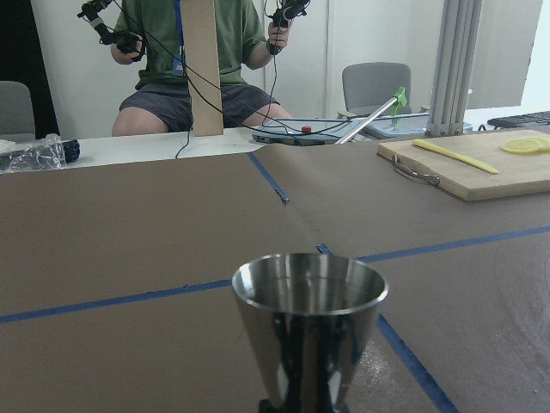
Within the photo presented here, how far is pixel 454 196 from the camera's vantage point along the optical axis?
0.511 m

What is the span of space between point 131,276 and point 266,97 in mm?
1302

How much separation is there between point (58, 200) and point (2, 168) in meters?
0.430

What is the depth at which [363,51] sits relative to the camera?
2695mm

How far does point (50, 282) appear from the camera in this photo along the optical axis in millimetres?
352

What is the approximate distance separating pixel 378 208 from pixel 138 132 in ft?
3.537

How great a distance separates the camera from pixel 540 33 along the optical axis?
223.7cm

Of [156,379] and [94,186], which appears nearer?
[156,379]

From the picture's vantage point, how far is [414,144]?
0.669 meters

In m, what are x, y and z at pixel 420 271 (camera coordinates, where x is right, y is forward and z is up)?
(0.129, 0.355, -0.056)

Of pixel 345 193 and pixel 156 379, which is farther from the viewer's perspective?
pixel 345 193

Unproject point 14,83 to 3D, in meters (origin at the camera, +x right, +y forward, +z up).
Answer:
(-1.247, 1.898, 0.596)

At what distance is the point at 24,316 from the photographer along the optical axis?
31.0cm

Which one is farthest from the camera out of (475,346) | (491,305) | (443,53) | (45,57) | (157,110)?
(45,57)

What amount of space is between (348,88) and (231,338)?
2268 mm

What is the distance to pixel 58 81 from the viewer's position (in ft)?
7.384

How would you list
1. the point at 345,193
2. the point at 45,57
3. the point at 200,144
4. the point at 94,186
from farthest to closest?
the point at 45,57 > the point at 200,144 > the point at 94,186 > the point at 345,193

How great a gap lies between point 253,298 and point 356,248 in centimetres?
23.7

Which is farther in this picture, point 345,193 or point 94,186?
point 94,186

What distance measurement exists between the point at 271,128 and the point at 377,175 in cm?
68.3

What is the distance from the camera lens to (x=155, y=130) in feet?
4.568

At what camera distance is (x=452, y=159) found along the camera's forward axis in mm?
595

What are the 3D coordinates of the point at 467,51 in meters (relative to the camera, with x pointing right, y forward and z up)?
(0.343, 0.713, 0.282)
